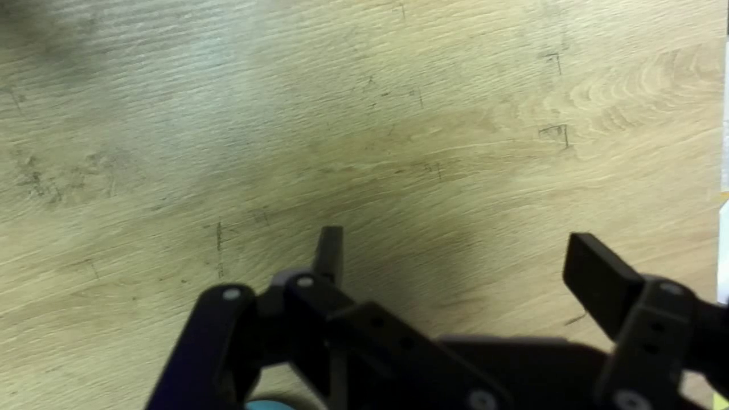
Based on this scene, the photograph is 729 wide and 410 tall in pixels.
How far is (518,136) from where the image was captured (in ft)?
1.176

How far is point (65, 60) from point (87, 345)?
199 mm

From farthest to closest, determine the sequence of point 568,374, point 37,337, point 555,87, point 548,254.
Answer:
point 548,254
point 555,87
point 37,337
point 568,374

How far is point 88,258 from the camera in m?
0.292

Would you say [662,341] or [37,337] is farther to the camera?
[37,337]

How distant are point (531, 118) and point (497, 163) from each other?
0.048m

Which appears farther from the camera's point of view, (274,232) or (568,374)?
(274,232)

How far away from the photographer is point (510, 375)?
3.36 inches

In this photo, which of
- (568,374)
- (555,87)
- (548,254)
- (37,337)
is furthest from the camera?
(548,254)

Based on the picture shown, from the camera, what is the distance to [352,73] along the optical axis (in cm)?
30.9

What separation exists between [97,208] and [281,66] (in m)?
0.159

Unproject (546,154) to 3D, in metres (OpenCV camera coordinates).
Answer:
(0.157, -0.045, 0.370)

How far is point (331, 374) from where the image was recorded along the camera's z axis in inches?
3.91

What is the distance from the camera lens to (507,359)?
0.295 ft

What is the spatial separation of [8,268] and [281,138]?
0.202 metres

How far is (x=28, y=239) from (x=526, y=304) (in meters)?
0.409

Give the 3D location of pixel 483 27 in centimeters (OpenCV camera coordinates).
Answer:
(8.9, -14.0, 32.7)

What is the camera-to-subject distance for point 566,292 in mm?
418

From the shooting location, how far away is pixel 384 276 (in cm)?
35.8

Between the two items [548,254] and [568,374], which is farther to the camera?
[548,254]

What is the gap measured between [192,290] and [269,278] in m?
0.057

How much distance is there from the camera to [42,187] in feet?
0.900

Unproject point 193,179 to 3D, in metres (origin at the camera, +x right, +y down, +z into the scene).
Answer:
(-0.125, -0.018, 0.297)
